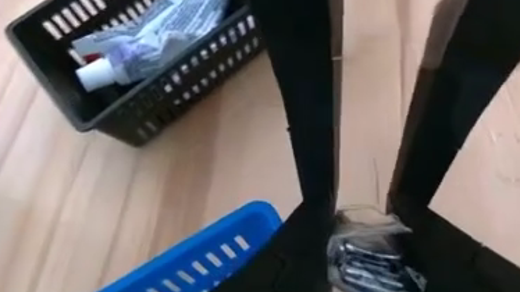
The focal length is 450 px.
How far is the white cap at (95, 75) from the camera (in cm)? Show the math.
Actual size ≈ 2.1 cm
Edge pixels: (82, 82), (112, 68)
Apparent size = √((112 − 82)² + (82 − 68)²) = 33 px
Distance = focal length × actual size / apparent size = 450 × 2.1 / 33 = 28.6 cm
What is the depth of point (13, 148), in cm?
29.6
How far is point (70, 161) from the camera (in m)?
0.285
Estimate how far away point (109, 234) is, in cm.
25.6
